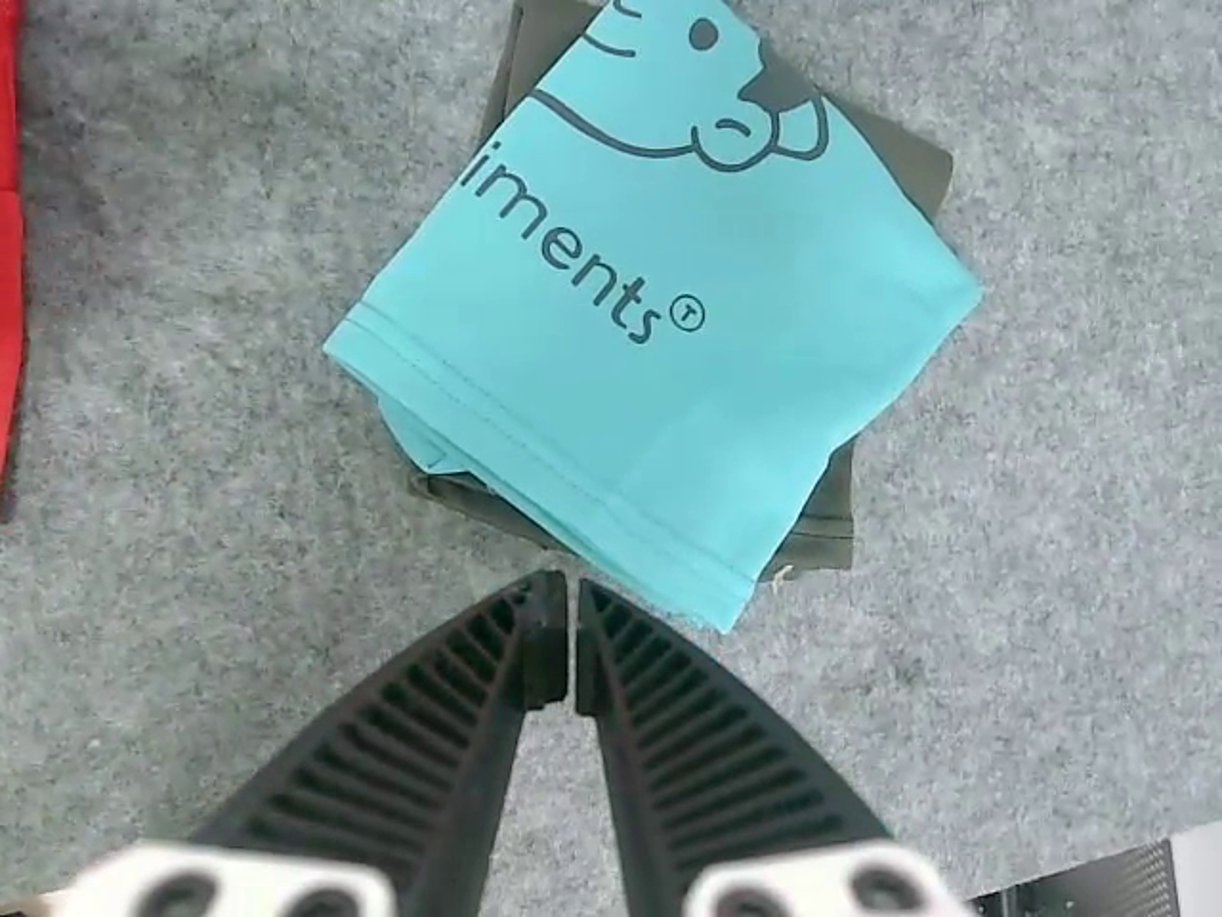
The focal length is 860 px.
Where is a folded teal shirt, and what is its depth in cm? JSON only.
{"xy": [669, 287], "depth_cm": 26.7}
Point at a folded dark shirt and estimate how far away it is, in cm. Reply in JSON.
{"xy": [888, 161], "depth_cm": 29.7}
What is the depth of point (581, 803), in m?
0.307
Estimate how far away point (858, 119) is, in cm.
30.2
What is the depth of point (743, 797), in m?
0.088
